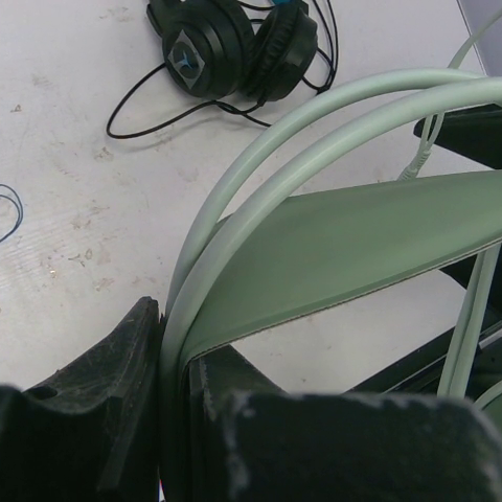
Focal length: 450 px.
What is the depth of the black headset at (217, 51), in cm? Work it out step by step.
Real size ≈ 15.7 cm
Edge pixels: (162, 51), (316, 51)
Apparent size = 316 − 162 = 154 px
Depth = focal length × real size ÷ apparent size = 450 × 15.7 ÷ 154 = 45.9 cm
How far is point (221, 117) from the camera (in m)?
0.519
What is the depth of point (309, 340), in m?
0.527
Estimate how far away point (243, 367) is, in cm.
8.9
